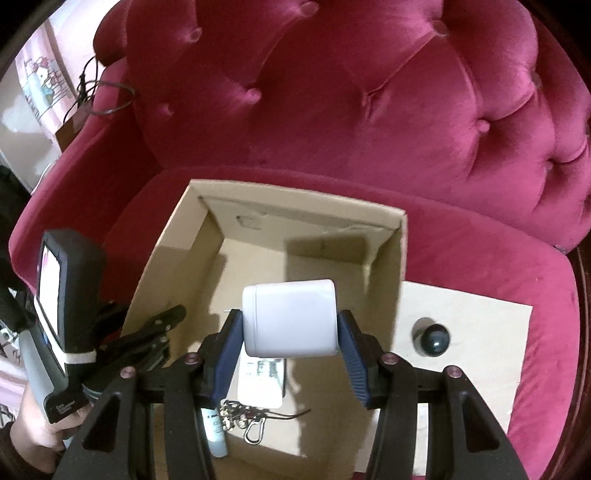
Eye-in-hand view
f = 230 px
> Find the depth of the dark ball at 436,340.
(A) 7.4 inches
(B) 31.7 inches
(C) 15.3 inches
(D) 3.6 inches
A
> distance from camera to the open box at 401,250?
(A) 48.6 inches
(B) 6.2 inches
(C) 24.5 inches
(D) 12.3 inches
B
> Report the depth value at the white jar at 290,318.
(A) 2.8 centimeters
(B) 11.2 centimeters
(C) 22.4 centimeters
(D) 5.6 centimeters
B
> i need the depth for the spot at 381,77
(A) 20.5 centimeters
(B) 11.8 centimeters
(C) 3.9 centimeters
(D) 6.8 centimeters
A
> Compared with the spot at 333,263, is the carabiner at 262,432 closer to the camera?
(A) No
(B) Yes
B
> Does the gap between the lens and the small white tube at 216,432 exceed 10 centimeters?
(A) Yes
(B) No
A
